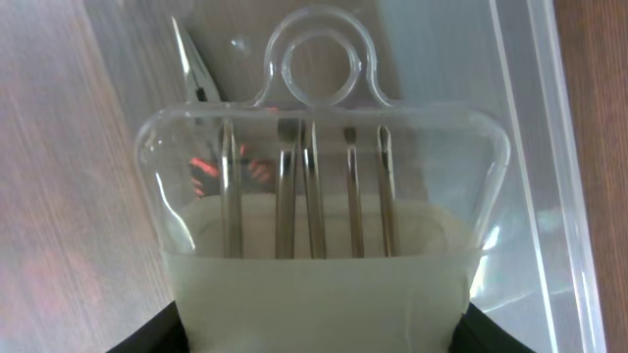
How far back from the lens is pixel column 100, row 186? [cm] Answer in a sentence.
I'd say 18.7 cm.
So how far is pixel column 590, row 202 from pixel column 601, row 116? [cm] Tell me briefly.
5.6 cm
How far into the scene is pixel column 96, row 264, counting from the camera? [cm] Answer in a sentence.
It's 19.2 cm away.
